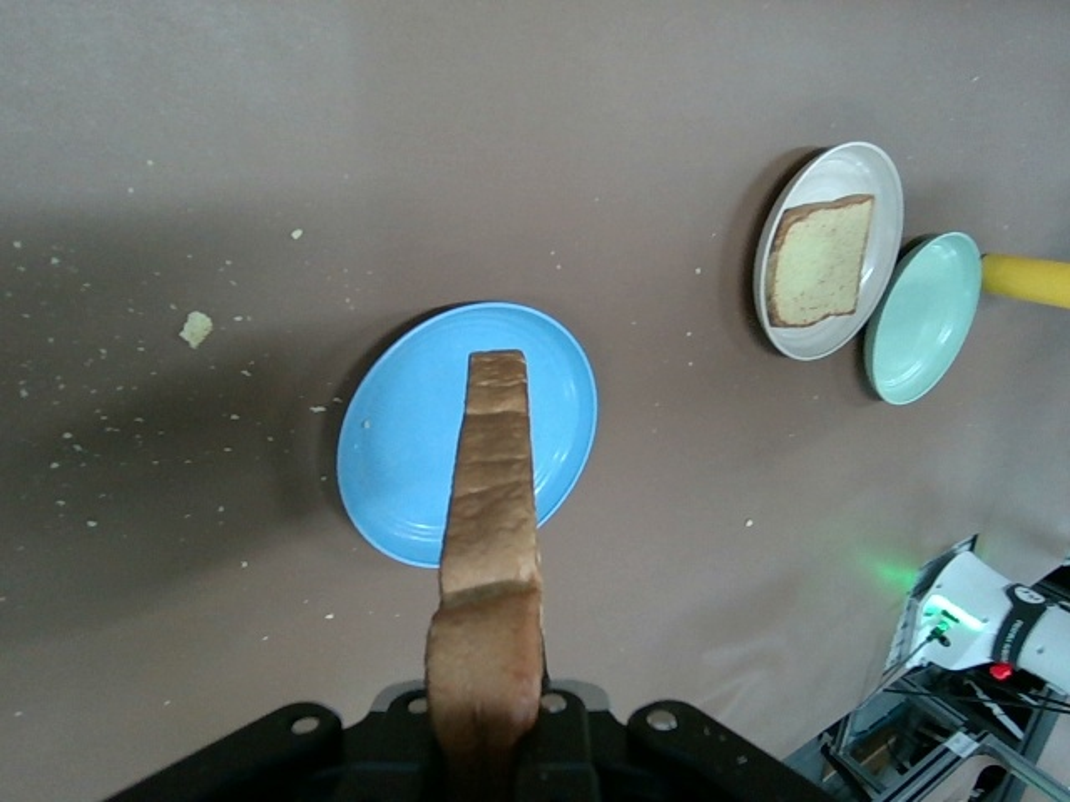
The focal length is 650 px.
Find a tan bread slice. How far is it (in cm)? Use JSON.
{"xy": [820, 243], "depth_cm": 57.7}
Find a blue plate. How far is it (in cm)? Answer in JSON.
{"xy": [407, 410], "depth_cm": 43.1}
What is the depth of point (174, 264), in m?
0.335
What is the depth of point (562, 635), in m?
0.609
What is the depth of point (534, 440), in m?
0.497
